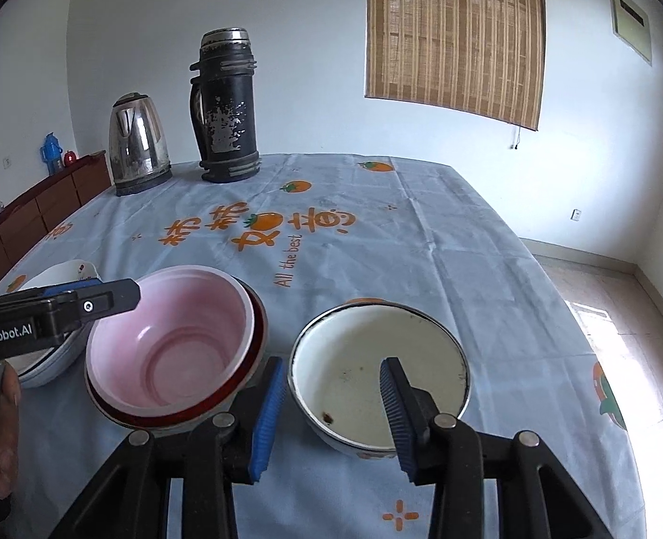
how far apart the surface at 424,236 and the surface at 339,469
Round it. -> Approximately 12 in.
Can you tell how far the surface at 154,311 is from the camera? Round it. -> Approximately 7 in.
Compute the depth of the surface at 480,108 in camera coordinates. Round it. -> Approximately 57 in.
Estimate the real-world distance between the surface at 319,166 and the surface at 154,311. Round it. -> Approximately 21 in.
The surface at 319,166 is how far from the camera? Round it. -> Approximately 25 in.
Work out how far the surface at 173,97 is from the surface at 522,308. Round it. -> Approximately 87 in.
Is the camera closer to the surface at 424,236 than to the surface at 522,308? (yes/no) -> No.
